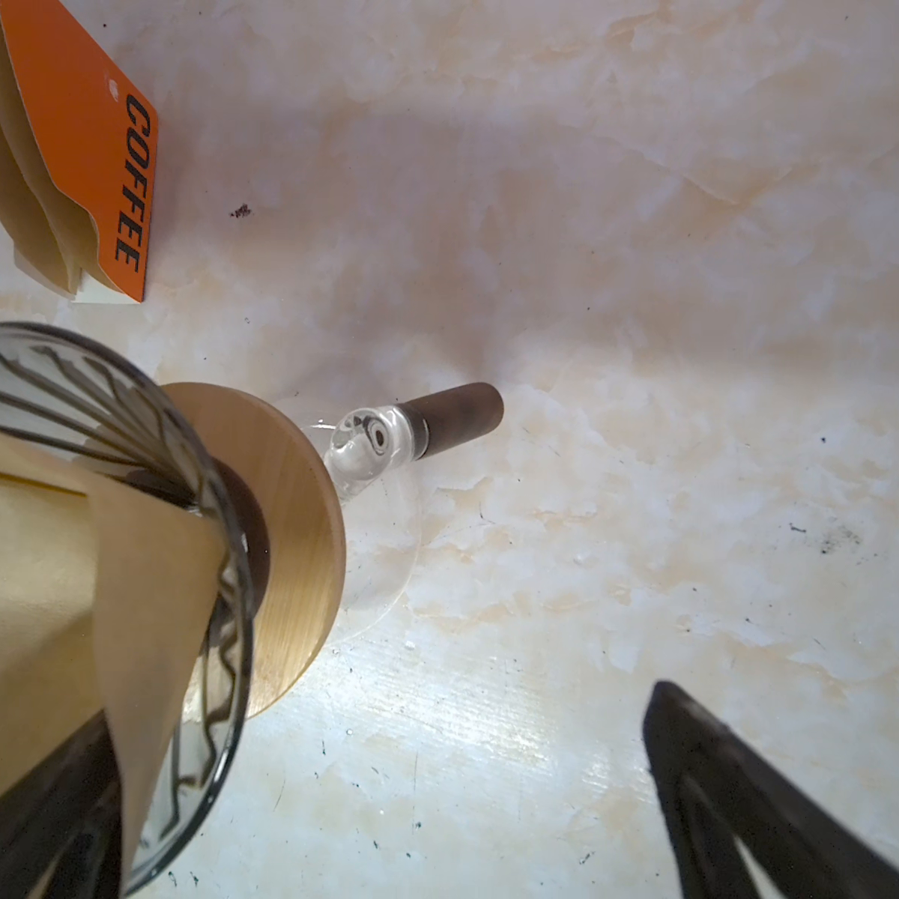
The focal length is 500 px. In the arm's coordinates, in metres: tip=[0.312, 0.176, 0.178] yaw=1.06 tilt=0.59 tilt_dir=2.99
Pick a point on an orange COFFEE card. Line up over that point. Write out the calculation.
Orange COFFEE card: at (85, 156)
Going straight down, the gripper lands at: (466, 559)
Error right in the image ≈ -0.174 m
Error up in the image ≈ 0.186 m
Image right, in the arm's axes = (cos(yaw), sin(yaw)) = (cos(1.06), sin(1.06)) = (0.489, 0.872)
Image up, in the arm's axes = (-sin(yaw), cos(yaw)) = (-0.872, 0.489)
Move = error right × image right + error up × image up = -0.174 × (0.489, 0.872) + 0.186 × (-0.872, 0.489) = (-0.247, -0.061) m
New position = tip + move = (0.312, 0.176) + (-0.247, -0.061) = (0.065, 0.115) m
Length of the move = √((-0.247)² + (-0.061)²) = 0.254 m
Already lined up (within 0.02 m)? 0.254 ≥ 0.02, so no
